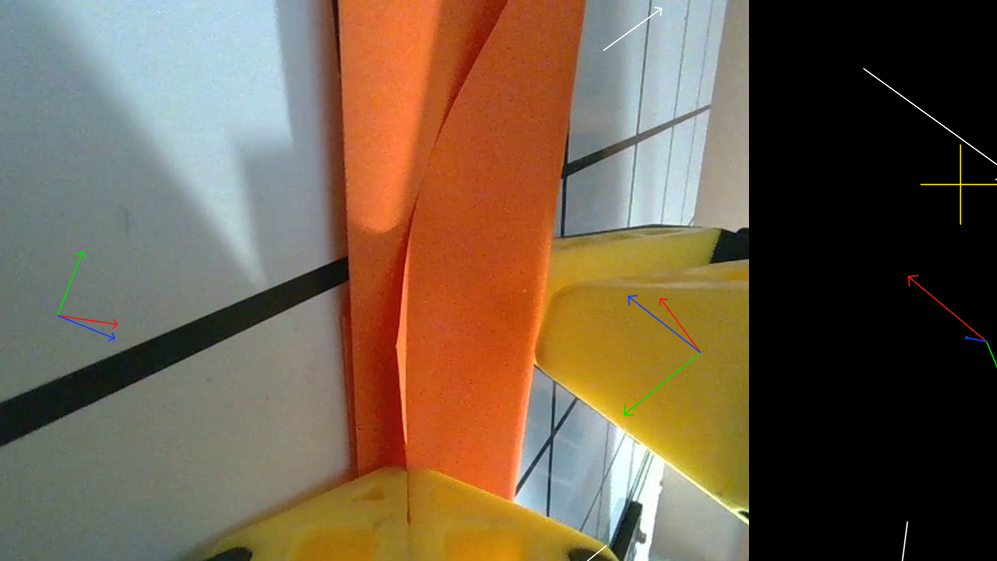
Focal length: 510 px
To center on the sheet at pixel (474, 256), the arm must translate right.
